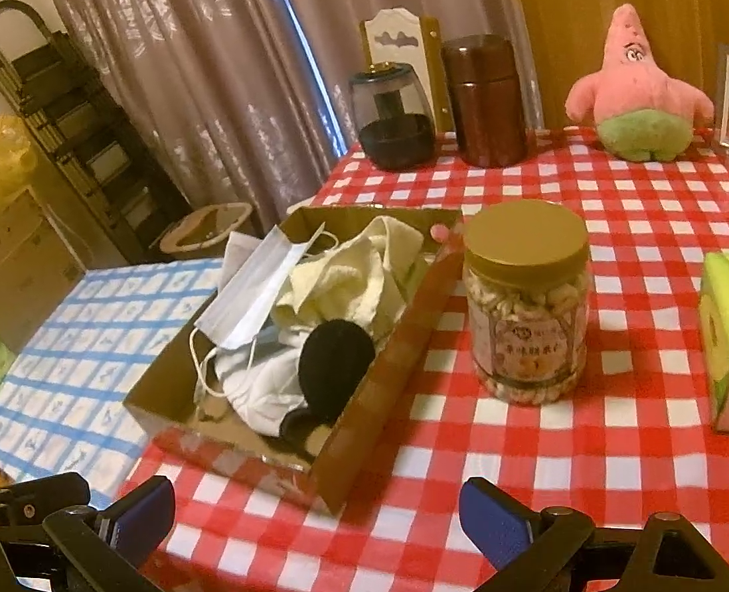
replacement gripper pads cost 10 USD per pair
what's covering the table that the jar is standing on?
a red and white checkered tablecloth
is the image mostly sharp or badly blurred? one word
sharp
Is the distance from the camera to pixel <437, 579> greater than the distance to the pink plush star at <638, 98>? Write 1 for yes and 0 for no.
0
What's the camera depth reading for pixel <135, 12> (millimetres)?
Roughly 1679 mm.
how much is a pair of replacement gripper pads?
10 USD
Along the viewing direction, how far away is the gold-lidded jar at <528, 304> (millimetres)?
Roughly 332 mm.
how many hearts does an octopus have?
An octopus has three hearts.
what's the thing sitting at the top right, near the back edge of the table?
a pink and green plush toy
